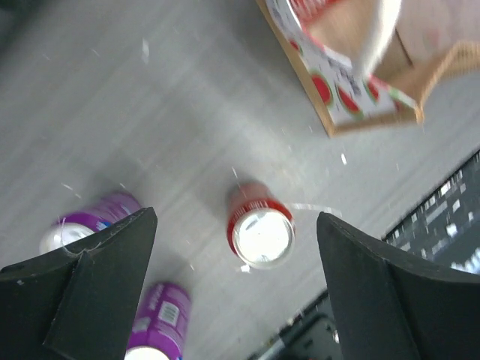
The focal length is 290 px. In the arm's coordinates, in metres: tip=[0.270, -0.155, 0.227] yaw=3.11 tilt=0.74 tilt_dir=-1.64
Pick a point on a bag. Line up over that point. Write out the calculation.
Bag: pixel (380, 101)
Where the gripper would land: (230, 170)
Gap right in the image ~ 0.118 m
Gap up in the image ~ 0.069 m
Image right, in the arm's axes = (cos(yaw), sin(yaw)) = (cos(3.11), sin(3.11)) = (-1.000, 0.032)
Image up, in the arm's axes = (-sin(yaw), cos(yaw)) = (-0.032, -1.000)
Move = gap right * image right + gap up * image up = 0.118 * (-1.000, 0.032) + 0.069 * (-0.032, -1.000) = (-0.120, -0.065) m
New position = tip + move = (0.270, -0.155) + (-0.120, -0.065) = (0.150, -0.220) m
Distance to move = sqrt((-0.120)**2 + (-0.065)**2) = 0.136 m
Lined up before the move (within 0.02 m)? 0.136 >= 0.02, so no
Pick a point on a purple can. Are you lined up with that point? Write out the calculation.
Purple can: pixel (73, 226)
Where the gripper would land: (230, 170)
Gap right in the image ~ -0.137 m
Gap up in the image ~ -0.038 m
Image right, in the arm's axes = (cos(yaw), sin(yaw)) = (cos(3.11), sin(3.11)) = (-1.000, 0.032)
Image up, in the arm's axes = (-sin(yaw), cos(yaw)) = (-0.032, -1.000)
Move = gap right * image right + gap up * image up = -0.137 * (-1.000, 0.032) + (-0.038) * (-0.032, -1.000) = (0.138, 0.034) m
New position = tip + move = (0.270, -0.155) + (0.138, 0.034) = (0.408, -0.121) m
Distance to move = sqrt(0.138**2 + 0.034**2) = 0.142 m
Lined up (within 0.02 m)? 0.142 >= 0.02, so no
